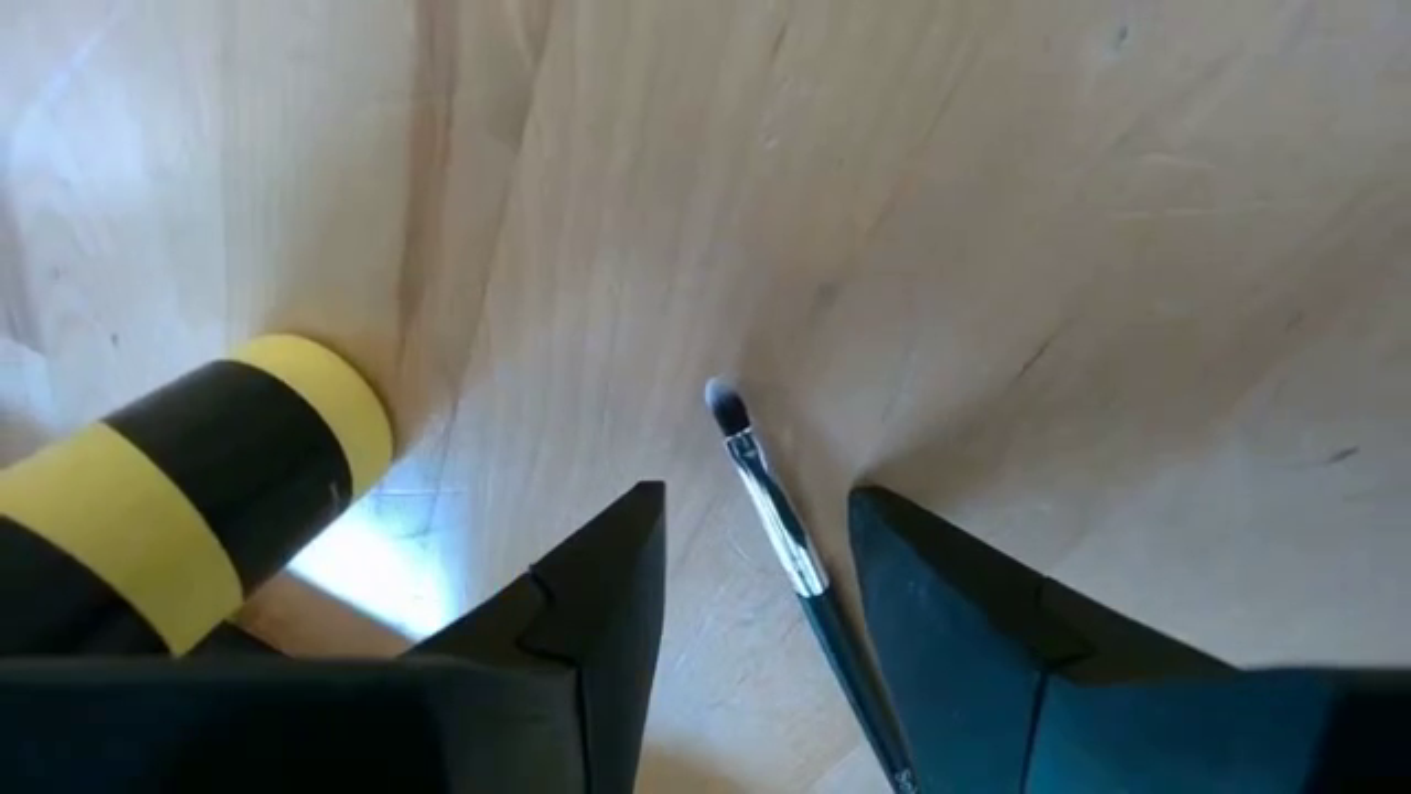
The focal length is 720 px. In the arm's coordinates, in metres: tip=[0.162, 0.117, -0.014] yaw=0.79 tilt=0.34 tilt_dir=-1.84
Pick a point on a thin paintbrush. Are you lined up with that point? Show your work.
Thin paintbrush: at (783, 530)
Going straight down, the gripper lands at: (772, 509)
Offset right in the picture ≈ 0.002 m
Offset up in the picture ≈ -0.004 m
Picture right, in the arm's axes = (cos(yaw), sin(yaw)) = (cos(0.79), sin(0.79)) = (0.704, 0.710)
Picture up, in the arm's axes = (-sin(yaw), cos(yaw)) = (-0.710, 0.704)
Move = offset right * picture right + offset up * picture up = 0.002 * (0.704, 0.710) + (-0.004) * (-0.710, 0.704) = (0.004, -0.001) m
New position = tip + move = (0.162, 0.117) + (0.004, -0.001) = (0.166, 0.116) m
Length of the move = sqrt(0.004^2 + (-0.001)^2) = 0.004 m
Lined up (within 0.02 m)? 0.004 < 0.02, so yes
